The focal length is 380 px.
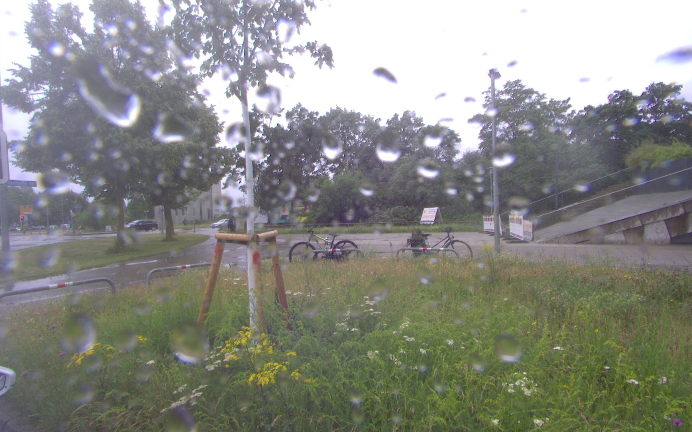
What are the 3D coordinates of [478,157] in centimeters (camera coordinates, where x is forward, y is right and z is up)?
(4469, 1572, 668)

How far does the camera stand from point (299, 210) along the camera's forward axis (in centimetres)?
4271

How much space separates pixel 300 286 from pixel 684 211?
13585 mm

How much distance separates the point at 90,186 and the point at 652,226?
27975 mm

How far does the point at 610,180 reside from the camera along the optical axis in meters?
34.0

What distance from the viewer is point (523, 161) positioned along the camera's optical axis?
38.5 m

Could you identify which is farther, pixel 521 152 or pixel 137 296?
pixel 521 152

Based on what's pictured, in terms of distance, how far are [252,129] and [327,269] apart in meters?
4.63

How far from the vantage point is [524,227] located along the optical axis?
50.6 ft

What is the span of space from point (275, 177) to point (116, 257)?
115 feet

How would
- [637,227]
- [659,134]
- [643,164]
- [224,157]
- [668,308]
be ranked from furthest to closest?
1. [659,134]
2. [224,157]
3. [643,164]
4. [637,227]
5. [668,308]

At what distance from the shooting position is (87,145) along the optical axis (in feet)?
49.7

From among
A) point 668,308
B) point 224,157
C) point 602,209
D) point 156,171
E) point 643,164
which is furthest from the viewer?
point 224,157

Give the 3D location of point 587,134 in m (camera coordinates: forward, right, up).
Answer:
(35.97, 23.06, 7.45)

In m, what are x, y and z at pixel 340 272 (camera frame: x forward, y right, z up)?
(7.47, -0.11, -1.07)

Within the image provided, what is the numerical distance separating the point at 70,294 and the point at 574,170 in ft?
133

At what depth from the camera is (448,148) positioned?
4539 centimetres

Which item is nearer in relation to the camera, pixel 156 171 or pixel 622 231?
pixel 622 231

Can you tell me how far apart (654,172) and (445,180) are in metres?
24.1

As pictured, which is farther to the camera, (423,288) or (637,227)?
(637,227)

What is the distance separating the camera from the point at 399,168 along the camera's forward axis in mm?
46583

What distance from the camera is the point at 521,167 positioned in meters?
38.1

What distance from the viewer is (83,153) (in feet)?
49.5
